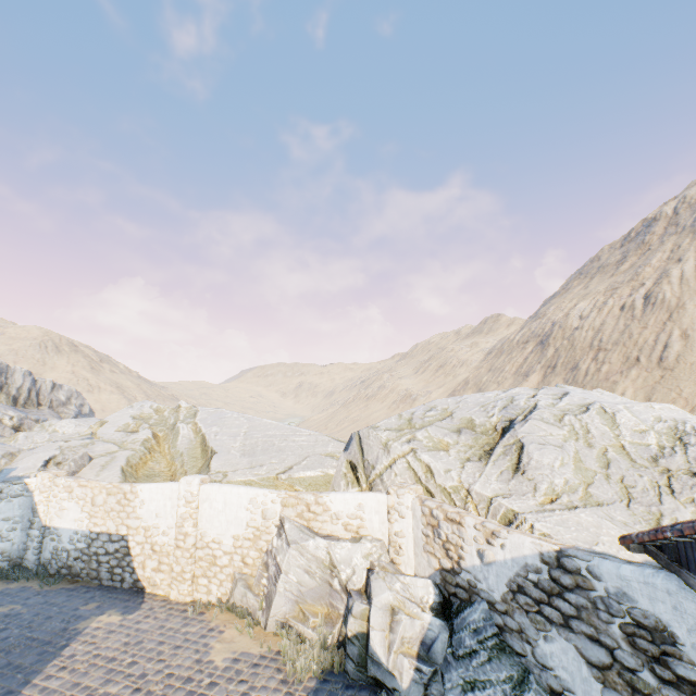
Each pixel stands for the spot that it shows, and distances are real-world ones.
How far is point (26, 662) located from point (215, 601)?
3.84 meters

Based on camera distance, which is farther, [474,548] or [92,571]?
[92,571]

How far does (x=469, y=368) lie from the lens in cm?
7538

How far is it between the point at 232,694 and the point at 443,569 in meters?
4.49

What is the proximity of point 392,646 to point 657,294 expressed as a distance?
49.7 meters

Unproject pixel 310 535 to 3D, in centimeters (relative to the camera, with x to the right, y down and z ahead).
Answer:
(-92, 462, 858)

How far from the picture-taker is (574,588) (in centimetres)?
481

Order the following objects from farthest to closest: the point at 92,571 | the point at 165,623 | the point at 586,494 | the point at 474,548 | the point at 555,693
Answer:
the point at 92,571 → the point at 165,623 → the point at 586,494 → the point at 474,548 → the point at 555,693

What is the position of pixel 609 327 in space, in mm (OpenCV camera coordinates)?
(31495, -2423, 41906)

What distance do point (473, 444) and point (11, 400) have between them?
1510 inches

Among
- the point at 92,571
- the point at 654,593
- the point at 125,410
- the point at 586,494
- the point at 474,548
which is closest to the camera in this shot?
the point at 654,593

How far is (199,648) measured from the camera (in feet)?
25.0

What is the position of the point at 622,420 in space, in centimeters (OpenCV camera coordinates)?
(828, 218, 1049)

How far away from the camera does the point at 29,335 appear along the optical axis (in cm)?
7119

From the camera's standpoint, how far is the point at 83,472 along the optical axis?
599 inches

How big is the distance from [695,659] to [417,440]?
7.12m

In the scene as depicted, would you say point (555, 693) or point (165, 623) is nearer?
point (555, 693)

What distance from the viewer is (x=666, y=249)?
48.3 meters

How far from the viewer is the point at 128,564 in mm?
10664

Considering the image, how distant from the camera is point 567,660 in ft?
15.8

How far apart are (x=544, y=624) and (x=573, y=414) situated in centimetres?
762

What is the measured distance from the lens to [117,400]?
6506 centimetres
